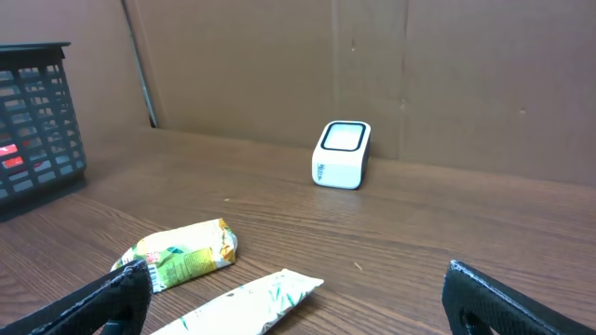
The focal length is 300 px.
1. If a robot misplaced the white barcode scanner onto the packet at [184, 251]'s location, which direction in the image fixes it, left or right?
right
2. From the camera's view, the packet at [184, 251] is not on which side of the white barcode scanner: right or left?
right
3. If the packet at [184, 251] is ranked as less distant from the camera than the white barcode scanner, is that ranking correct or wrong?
correct
